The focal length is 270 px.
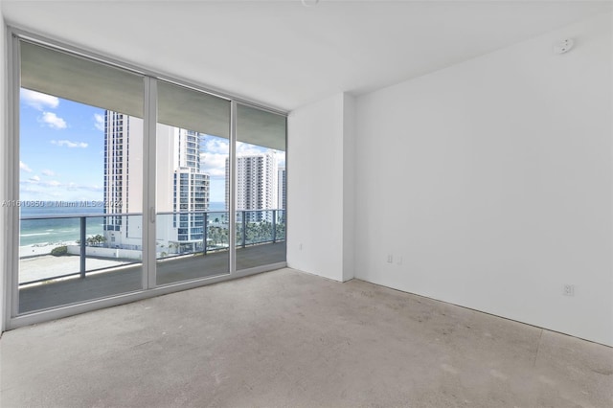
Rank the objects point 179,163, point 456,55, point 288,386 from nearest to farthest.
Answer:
point 288,386 < point 456,55 < point 179,163

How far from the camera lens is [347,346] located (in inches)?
84.4

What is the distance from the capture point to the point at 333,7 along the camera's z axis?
2121mm

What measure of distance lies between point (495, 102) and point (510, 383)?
250 centimetres

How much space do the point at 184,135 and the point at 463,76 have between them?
3717 millimetres

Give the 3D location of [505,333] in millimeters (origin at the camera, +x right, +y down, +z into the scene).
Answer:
(1754, 1146, 2350)

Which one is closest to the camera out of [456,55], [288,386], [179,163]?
[288,386]

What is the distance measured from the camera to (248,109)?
14.2ft

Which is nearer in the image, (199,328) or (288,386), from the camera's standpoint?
(288,386)

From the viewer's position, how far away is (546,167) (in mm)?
2439

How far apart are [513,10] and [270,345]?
334cm

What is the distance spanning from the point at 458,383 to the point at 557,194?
6.23 feet

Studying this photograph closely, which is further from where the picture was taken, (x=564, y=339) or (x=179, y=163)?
(x=179, y=163)

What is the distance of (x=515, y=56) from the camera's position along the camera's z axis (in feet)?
8.52

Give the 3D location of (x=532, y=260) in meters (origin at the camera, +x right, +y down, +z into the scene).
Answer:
(2.13, 0.53, 2.52)

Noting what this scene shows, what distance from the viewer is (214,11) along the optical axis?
2158 millimetres

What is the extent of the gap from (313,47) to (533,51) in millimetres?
2068

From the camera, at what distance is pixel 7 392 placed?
1596 millimetres

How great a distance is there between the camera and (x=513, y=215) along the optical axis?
2619mm

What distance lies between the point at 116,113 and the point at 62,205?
1.20 meters

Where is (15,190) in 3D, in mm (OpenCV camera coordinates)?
(-2658, -127, 2434)

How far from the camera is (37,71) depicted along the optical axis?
271 cm

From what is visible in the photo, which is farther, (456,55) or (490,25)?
(456,55)
